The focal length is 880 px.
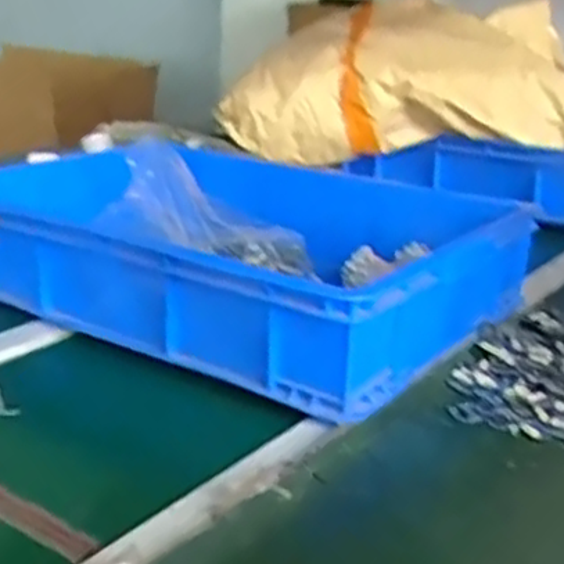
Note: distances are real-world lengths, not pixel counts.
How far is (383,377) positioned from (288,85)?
0.714 meters

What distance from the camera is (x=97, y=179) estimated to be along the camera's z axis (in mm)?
1154

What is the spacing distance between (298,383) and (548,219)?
0.716 meters

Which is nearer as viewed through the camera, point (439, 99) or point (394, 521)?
point (394, 521)

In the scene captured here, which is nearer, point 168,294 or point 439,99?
point 168,294

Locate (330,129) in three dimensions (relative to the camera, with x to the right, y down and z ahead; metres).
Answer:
(0.077, -0.244, 1.404)

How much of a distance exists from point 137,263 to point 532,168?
746mm

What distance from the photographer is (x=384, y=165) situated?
1491mm

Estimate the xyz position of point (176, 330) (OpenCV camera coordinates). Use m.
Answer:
(-0.098, 0.045, 0.815)

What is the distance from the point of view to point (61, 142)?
259.1 cm

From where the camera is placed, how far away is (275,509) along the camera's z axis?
0.617 metres

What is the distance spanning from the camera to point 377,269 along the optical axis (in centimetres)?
103.3

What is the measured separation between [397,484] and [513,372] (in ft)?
0.756

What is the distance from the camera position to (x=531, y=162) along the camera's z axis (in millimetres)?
1339

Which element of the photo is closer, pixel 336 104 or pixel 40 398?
pixel 40 398

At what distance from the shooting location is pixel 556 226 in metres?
1.324

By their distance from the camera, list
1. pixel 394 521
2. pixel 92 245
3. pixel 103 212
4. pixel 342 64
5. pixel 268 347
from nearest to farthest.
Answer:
1. pixel 394 521
2. pixel 268 347
3. pixel 92 245
4. pixel 103 212
5. pixel 342 64

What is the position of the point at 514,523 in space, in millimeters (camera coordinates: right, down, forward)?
(164, 170, 632)

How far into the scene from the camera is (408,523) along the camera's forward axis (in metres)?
0.621

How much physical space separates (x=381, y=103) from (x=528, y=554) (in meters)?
0.941

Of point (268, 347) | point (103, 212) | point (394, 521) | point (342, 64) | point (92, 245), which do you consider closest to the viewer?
point (394, 521)

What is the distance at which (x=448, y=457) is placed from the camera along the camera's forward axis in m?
0.714

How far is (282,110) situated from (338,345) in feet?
2.451
